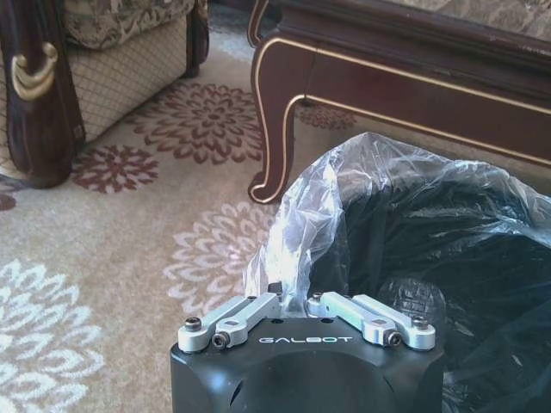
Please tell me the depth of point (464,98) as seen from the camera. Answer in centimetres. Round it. 63
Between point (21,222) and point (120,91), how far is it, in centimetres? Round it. 44
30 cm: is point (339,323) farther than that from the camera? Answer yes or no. no
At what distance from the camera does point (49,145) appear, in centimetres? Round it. 74
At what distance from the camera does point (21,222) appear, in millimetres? 713
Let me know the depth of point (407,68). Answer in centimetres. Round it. 62
